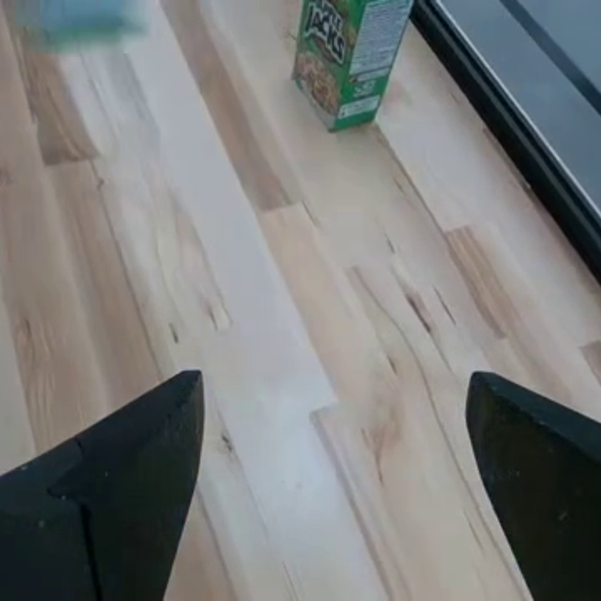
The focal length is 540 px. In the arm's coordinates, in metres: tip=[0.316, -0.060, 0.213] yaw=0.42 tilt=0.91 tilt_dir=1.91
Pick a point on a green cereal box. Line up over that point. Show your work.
Green cereal box: pixel (351, 32)
Going straight down, the gripper lands at: (269, 544)
Gap right in the picture ≈ 0.044 m
Gap up in the picture ≈ 0.311 m
Picture right, in the arm's axes = (cos(yaw), sin(yaw)) = (cos(0.42), sin(0.42)) = (0.913, 0.408)
Picture up, in the arm's axes = (-sin(yaw), cos(yaw)) = (-0.408, 0.913)
Move = gap right × picture right + gap up × picture up = 0.044 × (0.913, 0.408) + 0.311 × (-0.408, 0.913) = (-0.087, 0.302) m
Target = tip + move = (0.316, -0.060) + (-0.087, 0.302) = (0.229, 0.242) m
Distance to move = √((-0.087)² + 0.302²) = 0.314 m
Already lined up (within 0.02 m)? 0.314 ≥ 0.02, so no
